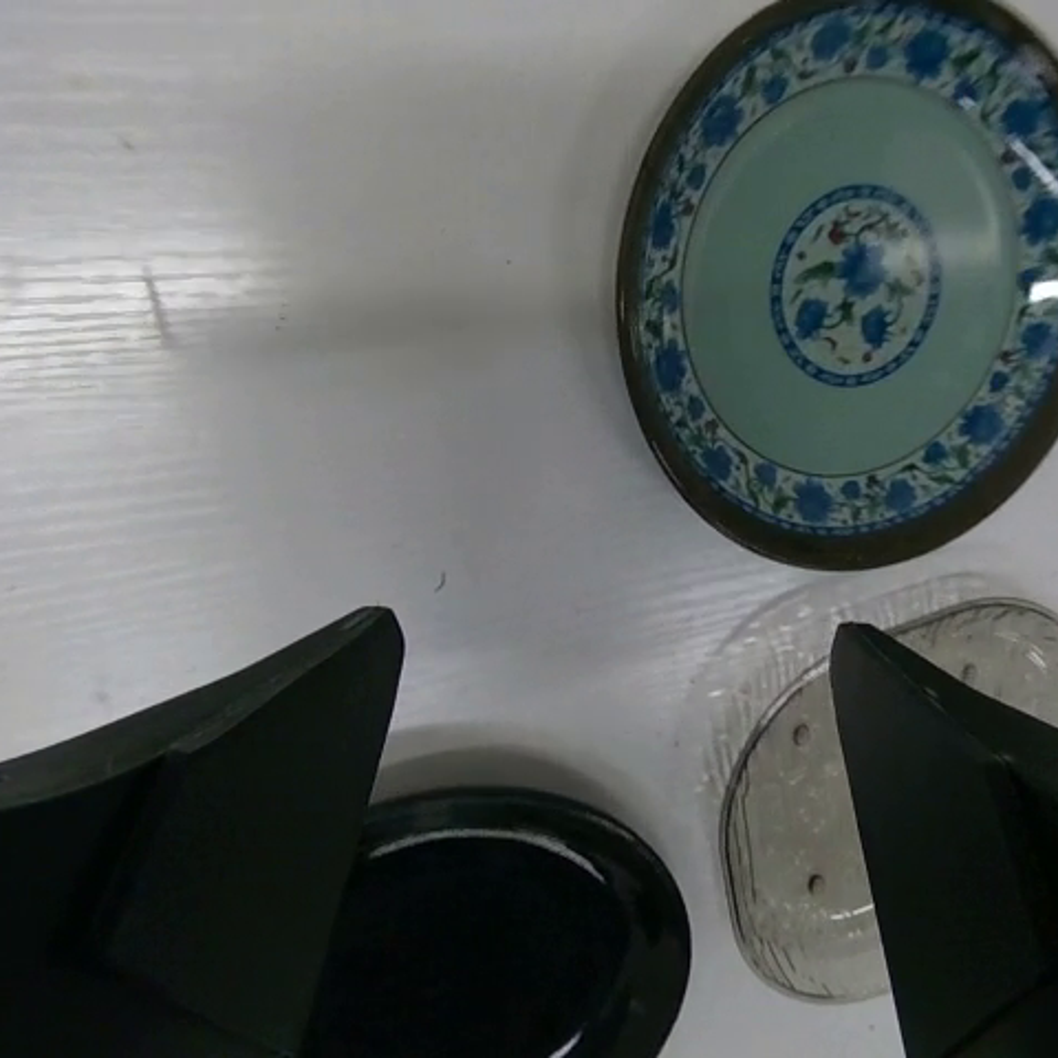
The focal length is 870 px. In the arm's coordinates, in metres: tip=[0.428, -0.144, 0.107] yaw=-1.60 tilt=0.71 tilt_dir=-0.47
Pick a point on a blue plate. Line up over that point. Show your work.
Blue plate: pixel (867, 276)
Spot straight below the gripper: (511, 524)
Error right in the picture ≈ 0.099 m
Error up in the picture ≈ 0.064 m
Picture right, in the arm's axes = (cos(yaw), sin(yaw)) = (cos(-1.60), sin(-1.60)) = (-0.029, -1.000)
Picture up, in the arm's axes = (-sin(yaw), cos(yaw)) = (1.000, -0.029)
Move = error right × picture right + error up × picture up = 0.099 × (-0.029, -1.000) + 0.064 × (1.000, -0.029) = (0.061, -0.101) m
New position = tip + move = (0.428, -0.144) + (0.061, -0.101) = (0.489, -0.245) m
Distance to move = √(0.061² + (-0.101)²) = 0.118 m
Already lined up (within 0.02 m)? 0.118 ≥ 0.02, so no
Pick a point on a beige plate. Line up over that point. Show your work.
Beige plate: pixel (801, 816)
Spot straight below the gripper: (511, 524)
Error right in the picture ≈ 0.096 m
Error up in the picture ≈ -0.109 m
Picture right, in the arm's axes = (cos(yaw), sin(yaw)) = (cos(-1.60), sin(-1.60)) = (-0.029, -1.000)
Picture up, in the arm's axes = (-sin(yaw), cos(yaw)) = (1.000, -0.029)
Move = error right × picture right + error up × picture up = 0.096 × (-0.029, -1.000) + (-0.109) × (1.000, -0.029) = (-0.112, -0.093) m
New position = tip + move = (0.428, -0.144) + (-0.112, -0.093) = (0.316, -0.237) m
Distance to move = √((-0.112)² + (-0.093)²) = 0.146 m
Already lined up (within 0.02 m)? 0.146 ≥ 0.02, so no
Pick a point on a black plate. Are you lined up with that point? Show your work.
Black plate: pixel (505, 937)
Spot straight below the gripper: (511, 524)
Error right in the picture ≈ -0.005 m
Error up in the picture ≈ -0.126 m
Picture right, in the arm's axes = (cos(yaw), sin(yaw)) = (cos(-1.60), sin(-1.60)) = (-0.029, -1.000)
Picture up, in the arm's axes = (-sin(yaw), cos(yaw)) = (1.000, -0.029)
Move = error right × picture right + error up × picture up = -0.005 × (-0.029, -1.000) + (-0.126) × (1.000, -0.029) = (-0.126, 0.009) m
New position = tip + move = (0.428, -0.144) + (-0.126, 0.009) = (0.302, -0.135) m
Distance to move = √((-0.126)² + 0.009²) = 0.126 m
Lined up (within 0.02 m)? 0.126 ≥ 0.02, so no
